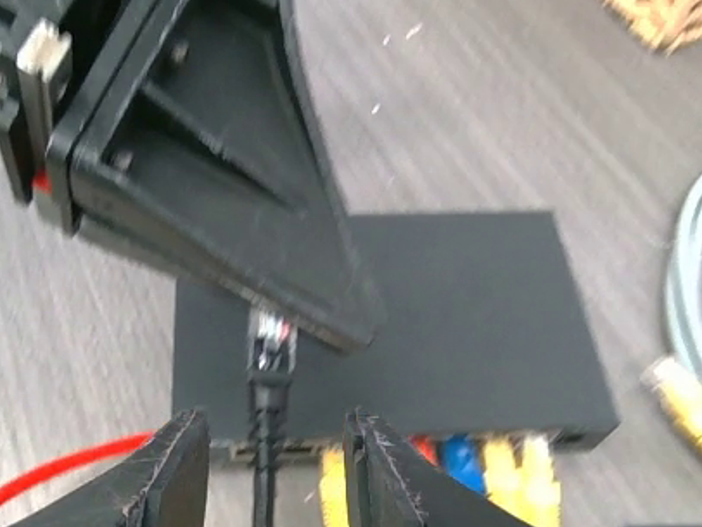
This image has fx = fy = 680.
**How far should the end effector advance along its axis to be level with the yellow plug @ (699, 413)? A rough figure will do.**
~2 in

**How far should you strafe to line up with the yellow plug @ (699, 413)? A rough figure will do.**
right by 6 in

